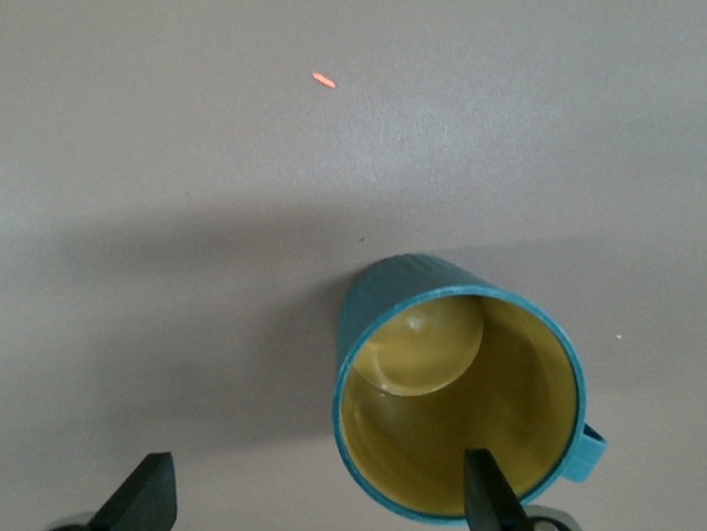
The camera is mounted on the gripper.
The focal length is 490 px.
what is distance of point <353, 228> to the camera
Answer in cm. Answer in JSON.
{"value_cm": 24.0}

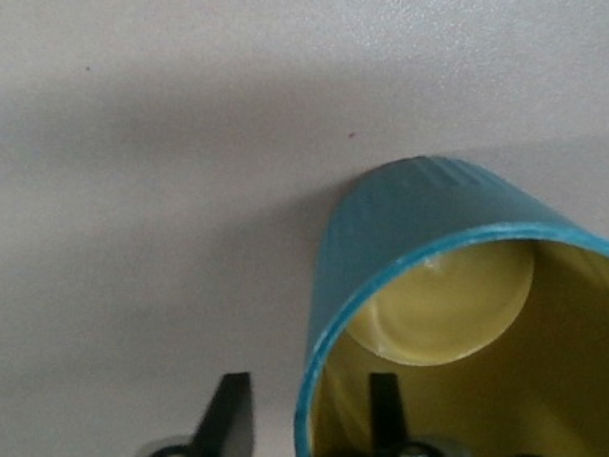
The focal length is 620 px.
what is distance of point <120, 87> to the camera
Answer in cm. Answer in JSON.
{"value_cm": 19.9}

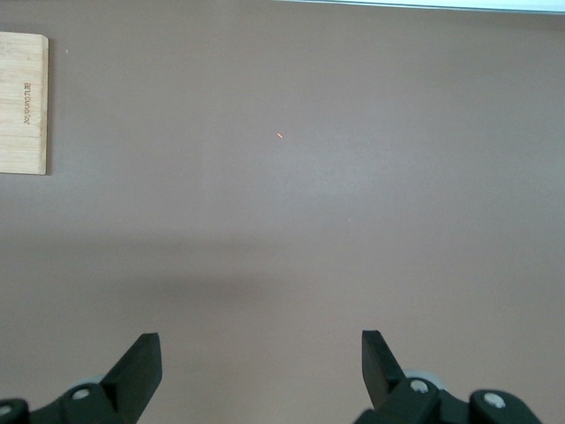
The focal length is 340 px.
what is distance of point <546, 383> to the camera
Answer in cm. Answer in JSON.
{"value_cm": 63.8}

